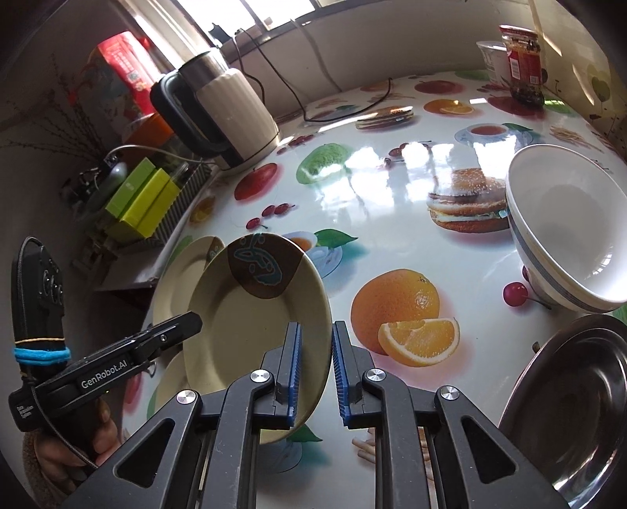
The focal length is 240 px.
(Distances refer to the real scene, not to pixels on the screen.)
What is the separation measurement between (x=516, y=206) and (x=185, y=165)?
0.60 metres

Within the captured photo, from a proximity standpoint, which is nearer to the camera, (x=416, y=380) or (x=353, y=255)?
(x=416, y=380)

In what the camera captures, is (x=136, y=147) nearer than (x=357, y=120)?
No

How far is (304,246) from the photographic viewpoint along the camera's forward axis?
0.23 m

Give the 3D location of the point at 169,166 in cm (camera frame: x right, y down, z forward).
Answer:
(-36.4, -25.1, 49.3)

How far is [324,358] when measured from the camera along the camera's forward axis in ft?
0.36

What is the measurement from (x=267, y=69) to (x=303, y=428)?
2.246ft

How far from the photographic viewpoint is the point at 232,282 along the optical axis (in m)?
0.17

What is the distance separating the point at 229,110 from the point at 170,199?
25.4cm

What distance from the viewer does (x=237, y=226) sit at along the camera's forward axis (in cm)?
31.1

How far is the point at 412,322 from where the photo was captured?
15.1 centimetres

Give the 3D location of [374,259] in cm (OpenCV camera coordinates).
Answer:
(5.0, -0.5, 19.0)

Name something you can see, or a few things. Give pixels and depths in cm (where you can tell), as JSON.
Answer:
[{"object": "black handle", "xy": [178, 117], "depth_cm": 25.8}, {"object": "steel dish", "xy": [568, 411]}]

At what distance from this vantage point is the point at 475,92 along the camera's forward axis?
0.851ft

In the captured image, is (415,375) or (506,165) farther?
(506,165)

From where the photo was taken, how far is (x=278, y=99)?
50.7 centimetres

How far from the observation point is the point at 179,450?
42 mm

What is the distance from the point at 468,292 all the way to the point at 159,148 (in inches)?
25.66
